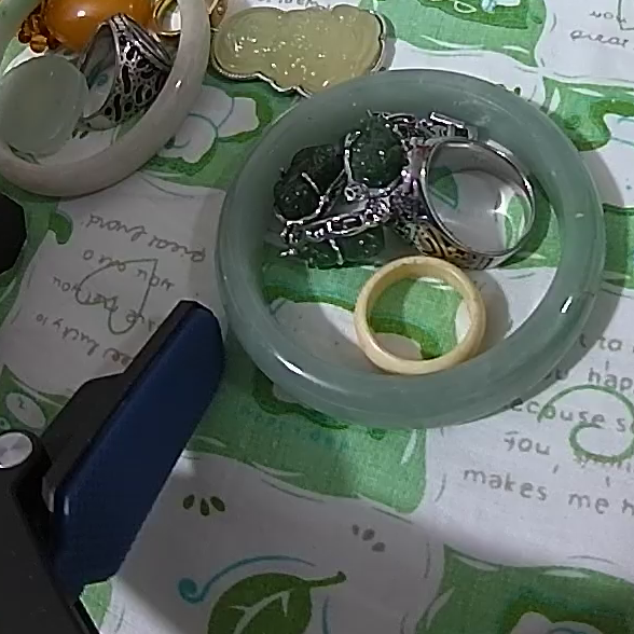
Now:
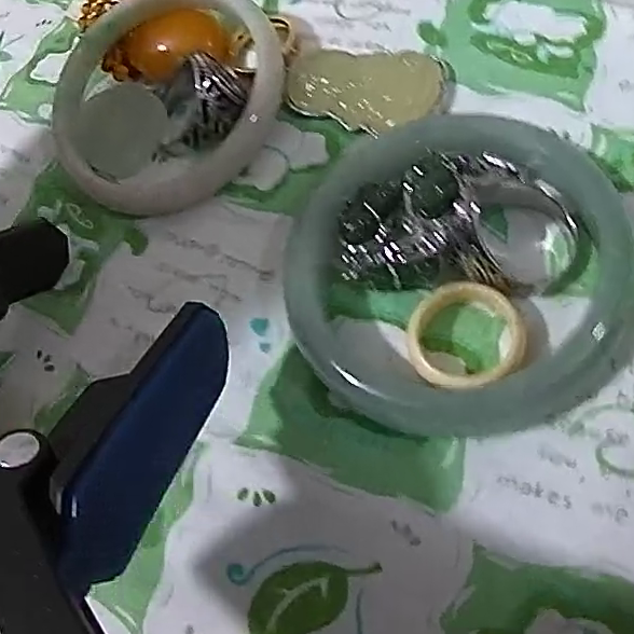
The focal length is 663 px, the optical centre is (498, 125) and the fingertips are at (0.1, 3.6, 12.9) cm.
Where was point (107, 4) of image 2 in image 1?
out of view
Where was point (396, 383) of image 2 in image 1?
[345, 371]
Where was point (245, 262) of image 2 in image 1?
[174, 243]
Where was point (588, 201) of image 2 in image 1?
[545, 162]
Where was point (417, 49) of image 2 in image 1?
[353, 2]
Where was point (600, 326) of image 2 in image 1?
[568, 300]
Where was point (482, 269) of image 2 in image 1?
[432, 240]
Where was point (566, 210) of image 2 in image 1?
[521, 172]
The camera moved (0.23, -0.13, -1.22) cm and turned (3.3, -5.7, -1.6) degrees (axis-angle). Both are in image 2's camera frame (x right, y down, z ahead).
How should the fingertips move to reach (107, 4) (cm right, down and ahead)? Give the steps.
In image 1: out of view, so can't triangulate
Depth ≈ 17.6 cm
Right of the camera ≈ -12.0 cm
Down from the camera ≈ -3.7 cm
Offset = (right, down, depth) - fingertips = (-12.0, -3.7, 17.6) - (0.1, 3.6, 12.9) = (-12.1, -7.3, 4.7) cm
Would the fingertips close on that exact spot? no
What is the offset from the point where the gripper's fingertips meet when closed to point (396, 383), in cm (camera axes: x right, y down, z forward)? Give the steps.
In image 1: (345, 371)
Lens distortion: too large to triangulate
Depth ≈ 11.3 cm
Right of the camera ≈ -1.9 cm
Down from the camera ≈ 4.7 cm
Offset = (right, down, depth) - fingertips = (-1.9, 4.7, 11.3) - (0.1, 3.6, 12.9) = (-2.0, 1.1, -1.6) cm
Would the fingertips close on that exact spot? yes
